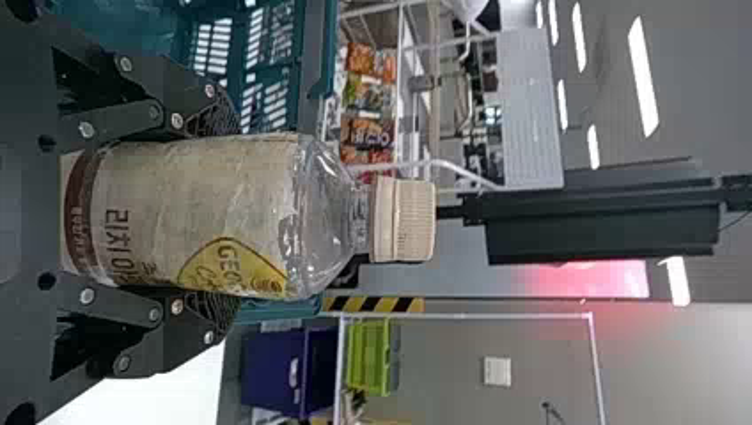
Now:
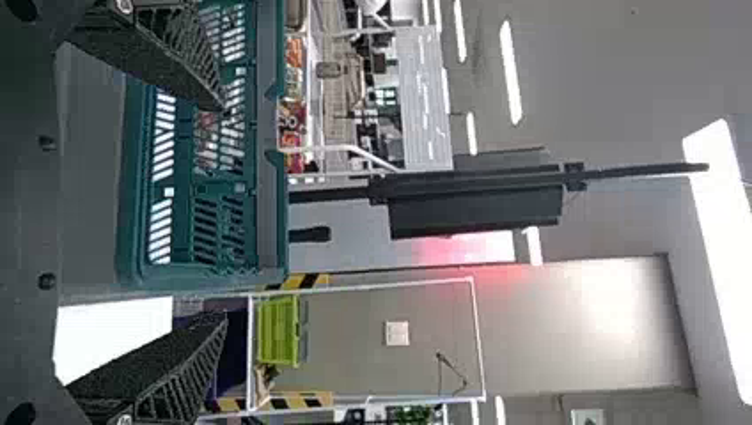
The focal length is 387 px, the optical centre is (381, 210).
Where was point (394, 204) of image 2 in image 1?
[491, 225]
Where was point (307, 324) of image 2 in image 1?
[400, 351]
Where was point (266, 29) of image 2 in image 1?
[313, 17]
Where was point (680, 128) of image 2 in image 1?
out of view
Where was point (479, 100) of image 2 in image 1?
[603, 112]
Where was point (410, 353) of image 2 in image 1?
[512, 396]
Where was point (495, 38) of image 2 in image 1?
[623, 43]
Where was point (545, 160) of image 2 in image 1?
[691, 173]
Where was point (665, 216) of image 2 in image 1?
out of view
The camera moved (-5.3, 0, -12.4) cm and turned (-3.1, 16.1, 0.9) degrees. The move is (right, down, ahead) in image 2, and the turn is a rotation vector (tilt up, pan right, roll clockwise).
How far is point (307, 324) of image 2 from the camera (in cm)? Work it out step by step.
Match in image 1: (400, 351)
Lens distortion: small
Corrected for the turn = (400, 351) rotated by (3.1, -16.1, -0.9) degrees = (292, 331)
Parallax in x = 292 - 307 = -15 px
Pixels from centre = 292 - 381 = -89 px
Depth = (focal length * move right - pixels from centre * move ahead) / parallax = (387 * (-5.3) - (-89) * (-12.4)) / (-15) = (-2051.1 - 1103.6) / (-15) = -3154.7 / (-15) = 210.3 cm
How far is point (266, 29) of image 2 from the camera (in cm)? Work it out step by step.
Match in image 1: (313, 17)
Lens distortion: small
Corrected for the turn = (313, 17) rotated by (3.1, -16.1, -0.9) degrees = (184, -29)
Parallax in x = 184 - 266 = -82 px
Pixels from centre = 184 - 381 = -197 px
Depth = (focal length * move right - pixels from centre * move ahead) / parallax = (387 * (-5.3) - (-197) * (-12.4)) / (-82) = (-2051.1 - 2442.8) / (-82) = -4493.9 / (-82) = 54.8 cm
